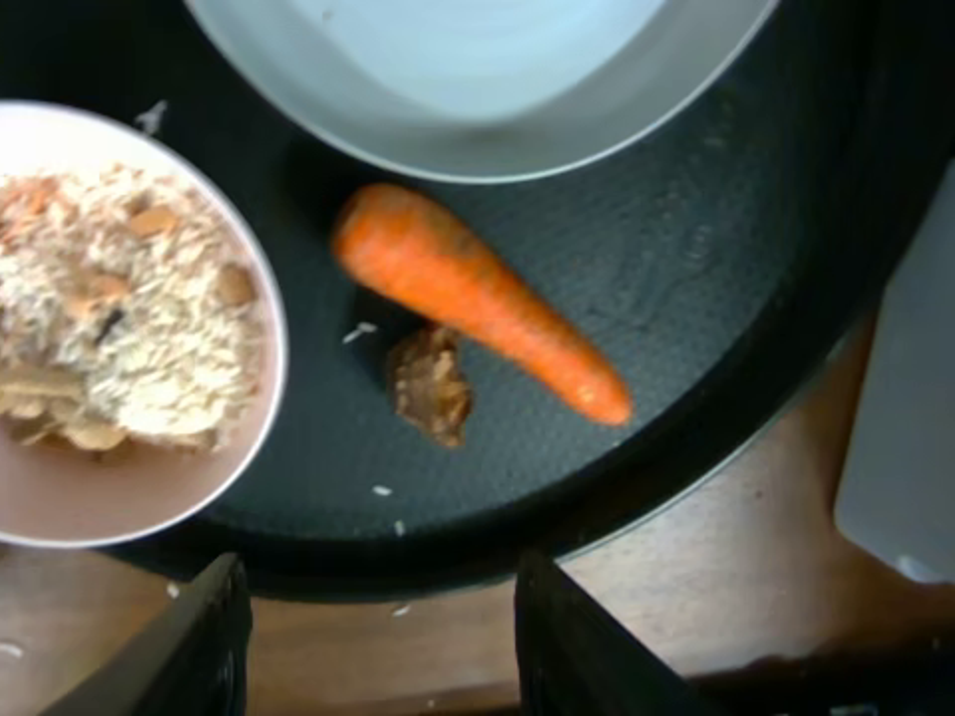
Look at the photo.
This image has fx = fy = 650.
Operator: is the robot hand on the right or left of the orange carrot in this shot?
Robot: left
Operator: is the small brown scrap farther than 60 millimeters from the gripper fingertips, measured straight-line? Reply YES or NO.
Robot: YES
